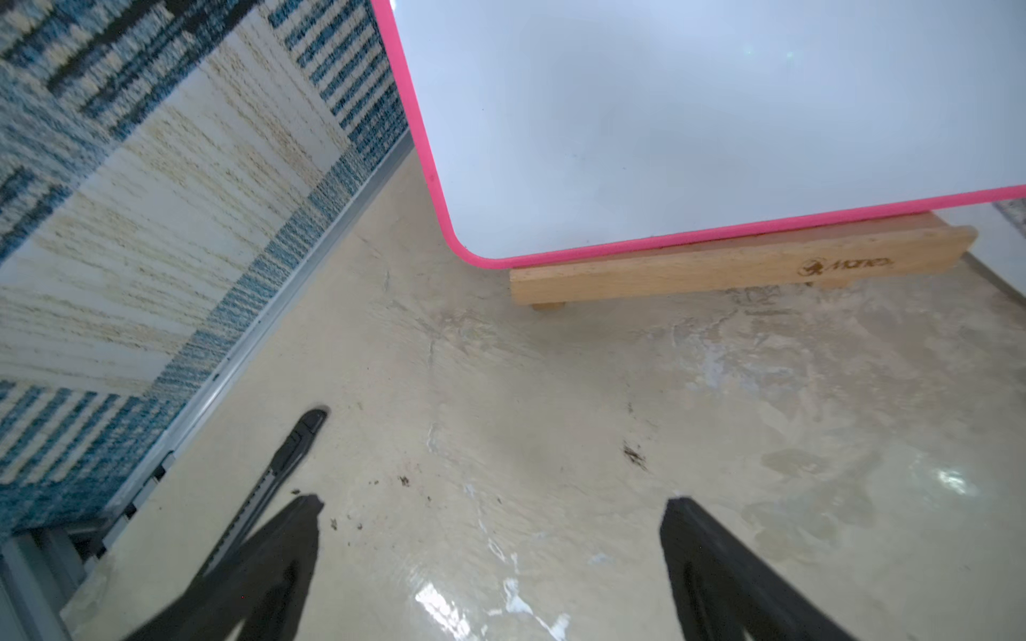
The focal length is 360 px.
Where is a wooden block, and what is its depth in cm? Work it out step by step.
Pixel: (914, 243)
Endpoints: (741, 238), (746, 286)
Size in the image = sqrt((746 - 741)^2 + (286 - 238)^2) = 48 px
Physical size ≈ 2.1 cm
Depth = focal length * physical size / size in the image = 360 * 2.1 / 48 = 15.8 cm
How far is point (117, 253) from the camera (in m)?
0.23
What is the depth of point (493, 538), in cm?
19.5
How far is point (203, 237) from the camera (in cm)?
27.0
